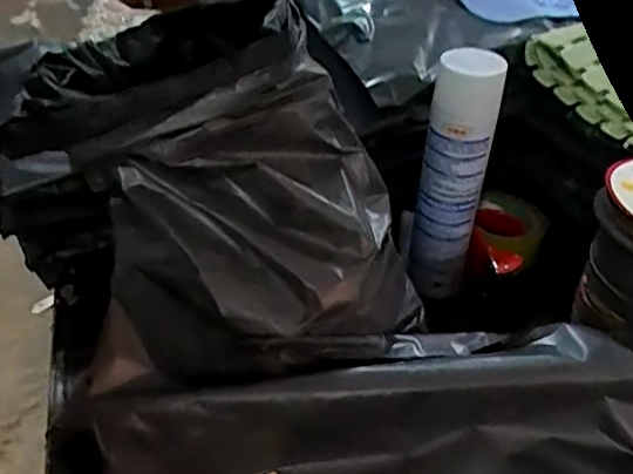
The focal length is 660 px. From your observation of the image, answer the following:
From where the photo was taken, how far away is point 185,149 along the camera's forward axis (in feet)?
1.58

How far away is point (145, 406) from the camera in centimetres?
49.5

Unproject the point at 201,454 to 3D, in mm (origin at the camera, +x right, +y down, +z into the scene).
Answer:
(-89, 168, 513)

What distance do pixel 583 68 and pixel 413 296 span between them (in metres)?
0.34

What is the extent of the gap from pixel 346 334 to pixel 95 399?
0.20 m

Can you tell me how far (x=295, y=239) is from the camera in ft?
1.78

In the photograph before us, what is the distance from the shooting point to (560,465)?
1.789ft

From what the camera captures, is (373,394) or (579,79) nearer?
(373,394)

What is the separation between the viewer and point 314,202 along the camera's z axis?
509 mm

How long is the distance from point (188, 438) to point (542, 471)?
0.28 metres

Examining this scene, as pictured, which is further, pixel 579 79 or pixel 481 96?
pixel 579 79

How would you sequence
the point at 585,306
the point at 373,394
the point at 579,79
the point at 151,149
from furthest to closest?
the point at 579,79 > the point at 585,306 > the point at 373,394 > the point at 151,149

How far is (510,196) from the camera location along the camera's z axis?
2.805ft

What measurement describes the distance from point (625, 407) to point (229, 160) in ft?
1.25

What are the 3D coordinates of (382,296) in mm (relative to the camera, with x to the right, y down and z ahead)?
(54, 48, 543)

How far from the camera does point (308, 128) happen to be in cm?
52.9

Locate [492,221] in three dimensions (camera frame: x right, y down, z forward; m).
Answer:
(0.230, -0.021, 0.865)

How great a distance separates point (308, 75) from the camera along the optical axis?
0.51m

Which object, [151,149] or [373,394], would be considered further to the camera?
[373,394]

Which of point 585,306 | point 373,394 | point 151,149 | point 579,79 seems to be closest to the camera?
point 151,149

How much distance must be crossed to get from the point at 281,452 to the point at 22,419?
1226mm

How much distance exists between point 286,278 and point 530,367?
20.6cm

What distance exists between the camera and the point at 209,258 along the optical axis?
532 millimetres
